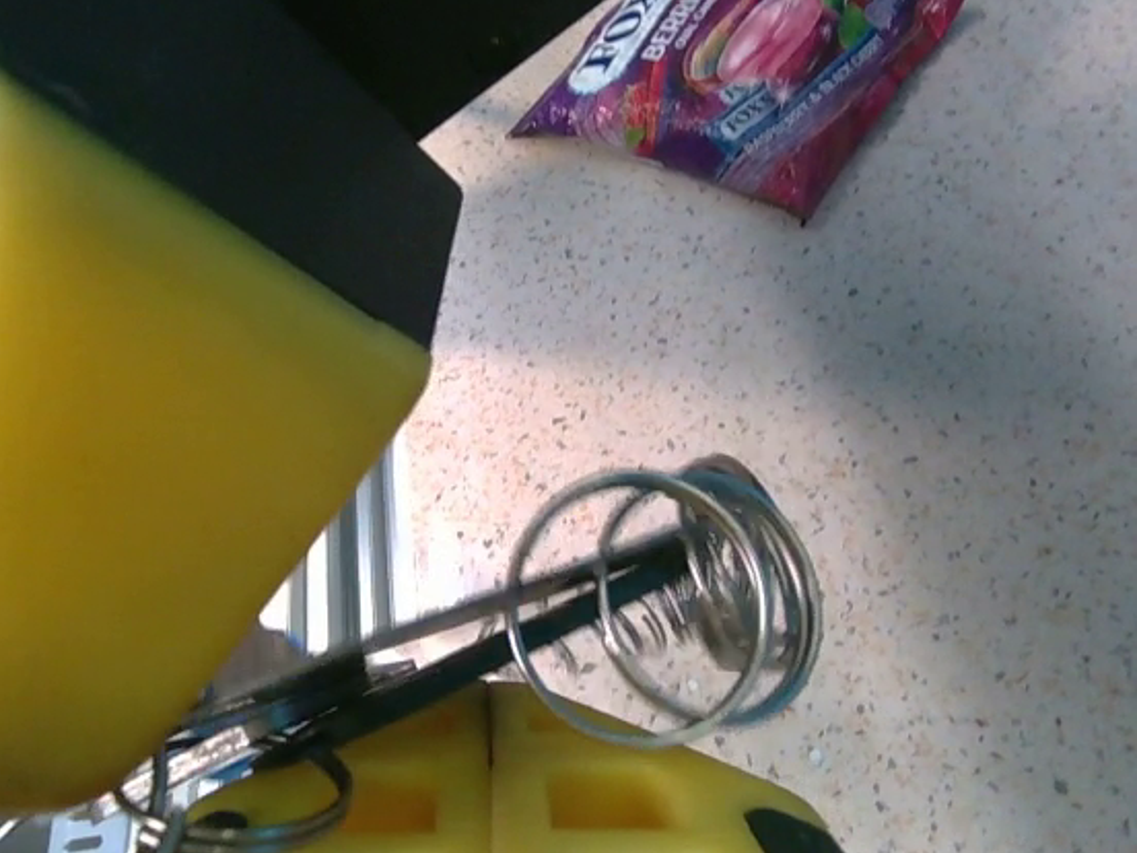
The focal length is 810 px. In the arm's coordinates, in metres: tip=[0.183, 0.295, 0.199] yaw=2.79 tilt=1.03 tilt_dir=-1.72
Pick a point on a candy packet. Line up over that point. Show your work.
Candy packet: pixel (740, 71)
Going straight down, the gripper lands at: (493, 724)
Gap right in the image ≈ 0.065 m
Gap up in the image ≈ 0.291 m
Image right, in the arm's axes = (cos(yaw), sin(yaw)) = (cos(2.79), sin(2.79)) = (-0.939, 0.344)
Image up, in the arm's axes = (-sin(yaw), cos(yaw)) = (-0.344, -0.939)
Move = gap right * image right + gap up * image up = 0.065 * (-0.939, 0.344) + 0.291 * (-0.344, -0.939) = (-0.161, -0.251) m
New position = tip + move = (0.183, 0.295) + (-0.161, -0.251) = (0.022, 0.044) m
Distance to move = sqrt((-0.161)^2 + (-0.251)^2) = 0.298 m
Lined up before the move (within 0.02 m)? 0.298 >= 0.02, so no
